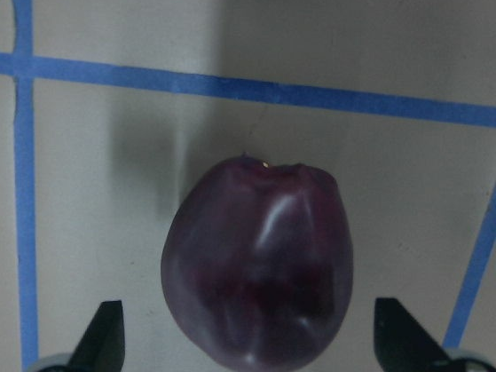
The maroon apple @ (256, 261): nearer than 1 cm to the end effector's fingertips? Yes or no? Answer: no
